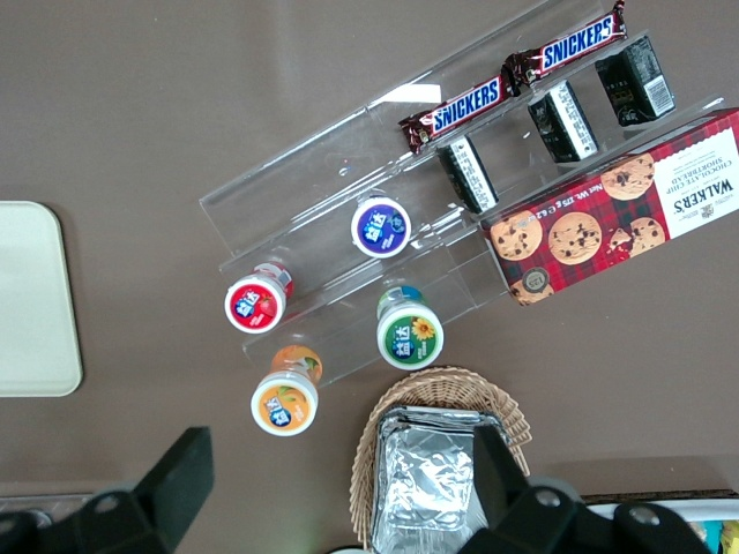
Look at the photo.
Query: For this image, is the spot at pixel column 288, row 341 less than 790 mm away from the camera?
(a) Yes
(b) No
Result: a
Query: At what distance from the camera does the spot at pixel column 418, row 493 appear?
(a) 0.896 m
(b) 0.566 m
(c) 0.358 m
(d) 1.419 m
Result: b
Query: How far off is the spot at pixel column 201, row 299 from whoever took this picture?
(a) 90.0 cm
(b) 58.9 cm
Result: b
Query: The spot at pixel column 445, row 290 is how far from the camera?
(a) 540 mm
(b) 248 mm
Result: a
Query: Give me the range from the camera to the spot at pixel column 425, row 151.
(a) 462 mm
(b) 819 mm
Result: a
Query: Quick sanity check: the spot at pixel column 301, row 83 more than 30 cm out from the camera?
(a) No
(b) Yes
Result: b
